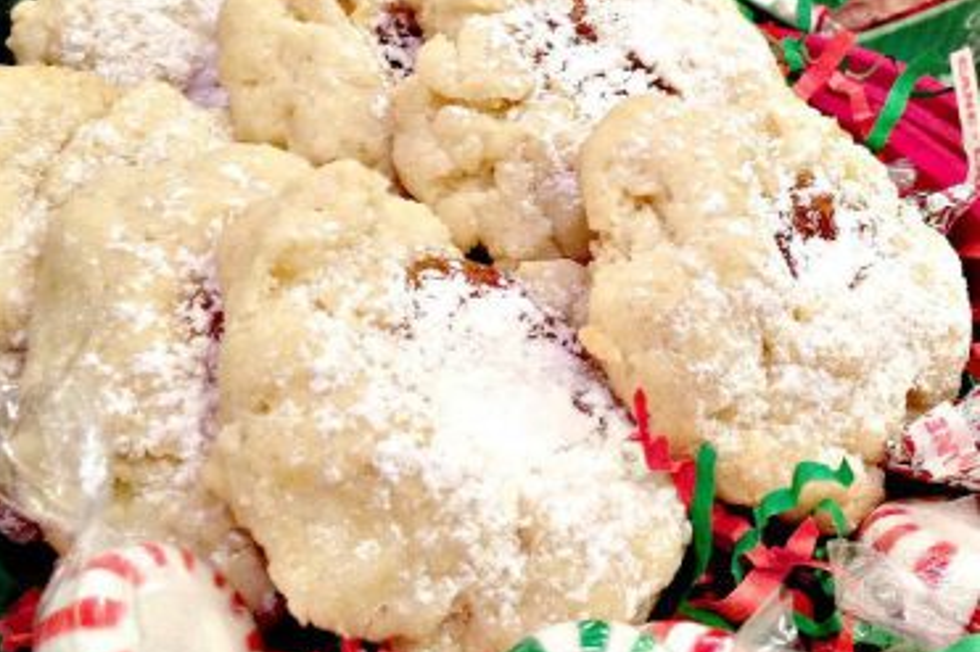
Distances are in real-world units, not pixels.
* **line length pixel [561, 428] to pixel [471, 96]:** 0.04 m
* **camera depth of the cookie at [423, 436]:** 0.27 m
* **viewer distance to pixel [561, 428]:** 0.28 m
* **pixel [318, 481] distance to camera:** 0.27 m
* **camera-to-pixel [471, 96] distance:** 0.30 m
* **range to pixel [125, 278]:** 0.29 m
